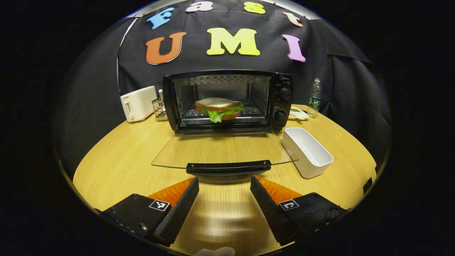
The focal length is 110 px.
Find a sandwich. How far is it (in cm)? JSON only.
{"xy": [221, 108], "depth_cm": 25.6}
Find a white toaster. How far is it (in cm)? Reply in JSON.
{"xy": [136, 100], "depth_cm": 35.1}
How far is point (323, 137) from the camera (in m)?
0.270
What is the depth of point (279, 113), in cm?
26.6
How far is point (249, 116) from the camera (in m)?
0.297
